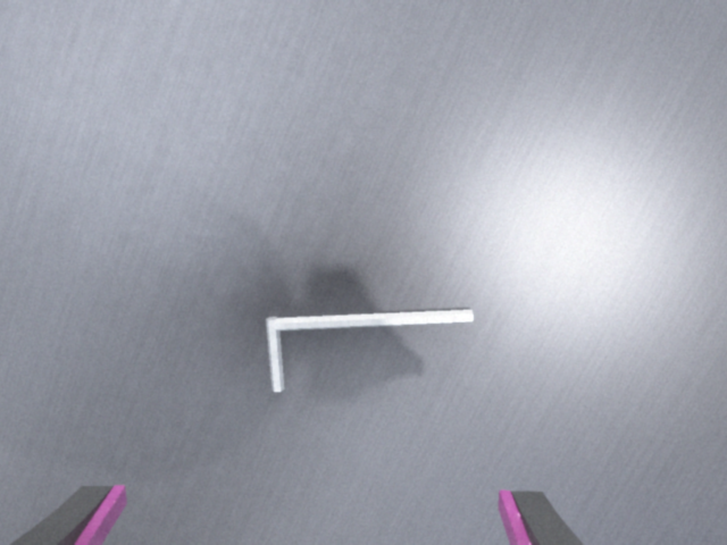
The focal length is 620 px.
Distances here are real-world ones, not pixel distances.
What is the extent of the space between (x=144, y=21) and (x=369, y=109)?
0.059m

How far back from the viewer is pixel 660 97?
158mm

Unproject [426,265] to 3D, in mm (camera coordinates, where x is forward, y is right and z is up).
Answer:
(168, 17, 2)

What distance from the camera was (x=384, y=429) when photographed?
179 mm

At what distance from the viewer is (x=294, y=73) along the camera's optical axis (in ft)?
0.512

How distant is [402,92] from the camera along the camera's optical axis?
0.157 m

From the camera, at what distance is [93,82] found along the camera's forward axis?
0.513ft

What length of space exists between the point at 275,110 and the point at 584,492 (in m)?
0.140

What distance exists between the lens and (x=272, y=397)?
17.7cm

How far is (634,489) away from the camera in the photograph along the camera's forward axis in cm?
18.4

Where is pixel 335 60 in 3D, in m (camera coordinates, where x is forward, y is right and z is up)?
(0.155, -0.007, 0.053)

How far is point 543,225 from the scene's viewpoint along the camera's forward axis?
0.165m

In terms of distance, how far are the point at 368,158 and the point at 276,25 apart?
0.040 metres

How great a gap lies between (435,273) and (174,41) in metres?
0.089
